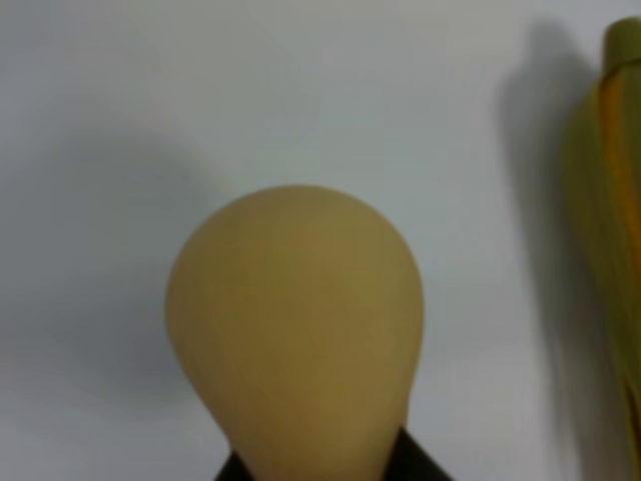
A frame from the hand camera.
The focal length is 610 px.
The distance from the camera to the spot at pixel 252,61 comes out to 9.2 inches.
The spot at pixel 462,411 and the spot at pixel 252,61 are 6.0 inches apart.
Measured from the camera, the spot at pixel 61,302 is 8.9 inches away.
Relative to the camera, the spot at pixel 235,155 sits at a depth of 9.1 inches.
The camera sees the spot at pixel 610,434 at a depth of 8.7 inches.
